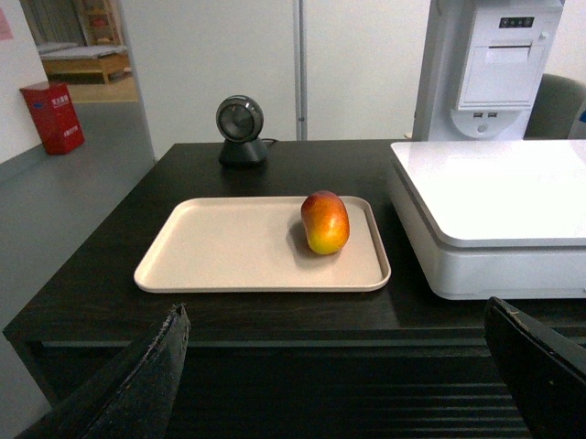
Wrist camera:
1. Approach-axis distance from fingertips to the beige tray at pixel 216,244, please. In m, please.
0.344
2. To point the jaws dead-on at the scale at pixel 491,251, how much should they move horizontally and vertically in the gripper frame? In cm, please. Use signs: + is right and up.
(+17.4, -12.8)
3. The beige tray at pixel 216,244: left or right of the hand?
left
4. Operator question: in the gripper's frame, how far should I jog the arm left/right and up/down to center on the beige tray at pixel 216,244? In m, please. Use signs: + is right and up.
(-0.120, -0.204)
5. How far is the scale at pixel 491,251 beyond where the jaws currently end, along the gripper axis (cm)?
21.4
